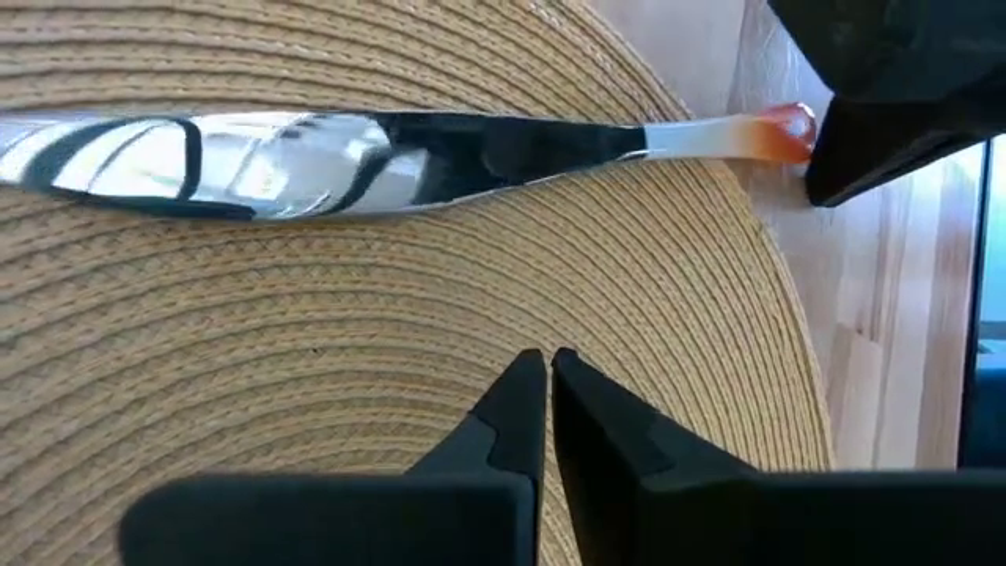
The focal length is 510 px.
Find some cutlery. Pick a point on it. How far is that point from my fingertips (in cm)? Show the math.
Where the fingertips would meet: at (554, 376), depth ~ 11.0 cm
Cutlery: at (249, 165), depth ~ 9.1 cm
Ahead = object depth - fingertip depth = 9.1 - 11.0 = -1.9 cm
Right of the fingertips ~ -5.6 cm
Down from the fingertips ~ -4.1 cm
Straight-line distance = sqrt(ahead**2 + right**2 + down**2) = sqrt((-1.9)**2 + (-5.6)**2 + (-4.1)**2) = 7.2 cm
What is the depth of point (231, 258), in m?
0.091
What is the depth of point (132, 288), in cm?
8.3
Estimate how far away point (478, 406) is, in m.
0.077
